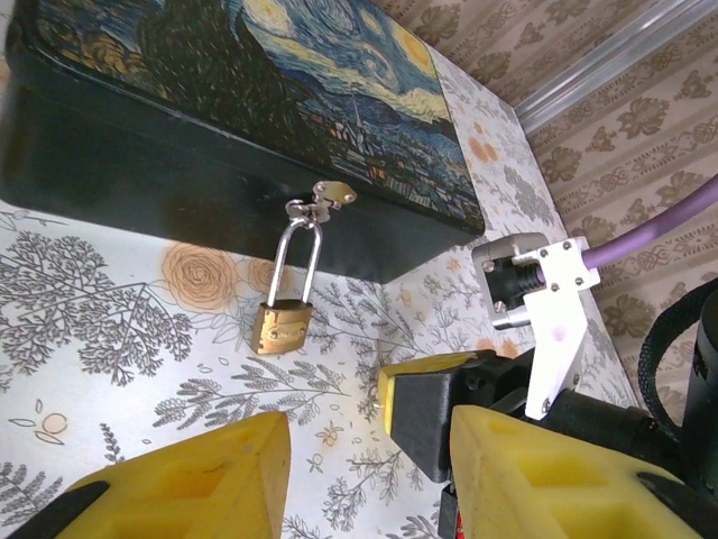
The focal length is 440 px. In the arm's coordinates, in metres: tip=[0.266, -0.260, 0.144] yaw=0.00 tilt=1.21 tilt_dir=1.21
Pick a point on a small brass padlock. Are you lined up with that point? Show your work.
Small brass padlock: at (281, 326)
Spot straight below the gripper: (150, 497)
Gap right in the image ≈ 0.036 m
Gap up in the image ≈ 0.079 m
Image right, in the arm's axes = (cos(yaw), sin(yaw)) = (cos(0.00), sin(0.00)) = (1.000, 0.000)
Image up, in the arm's axes = (-sin(yaw), cos(yaw)) = (0.000, 1.000)
Move = gap right × image right + gap up × image up = 0.036 × (1.000, 0.000) + 0.079 × (0.000, 1.000) = (0.036, 0.079) m
Goal = tip + move = (0.266, -0.260) + (0.036, 0.079) = (0.302, -0.181) m
Distance to move = √(0.036² + 0.079²) = 0.087 m
Lined up (within 0.02 m)? 0.087 ≥ 0.02, so no
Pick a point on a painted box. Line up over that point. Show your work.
Painted box: at (224, 79)
Spot straight below the gripper: (150, 497)
Gap right in the image ≈ -0.041 m (as if seen from straight overhead; perspective puts the point's pixel right of the landing spot)
Gap up in the image ≈ 0.134 m
Image right, in the arm's axes = (cos(yaw), sin(yaw)) = (cos(0.00), sin(0.00)) = (1.000, 0.000)
Image up, in the arm's axes = (-sin(yaw), cos(yaw)) = (0.000, 1.000)
Move = gap right × image right + gap up × image up = -0.041 × (1.000, 0.000) + 0.134 × (0.000, 1.000) = (-0.041, 0.134) m
Goal = tip + move = (0.266, -0.260) + (-0.041, 0.134) = (0.225, -0.126) m
Distance to move = √((-0.041)² + 0.134²) = 0.140 m
Already lined up (within 0.02 m)? 0.140 ≥ 0.02, so no
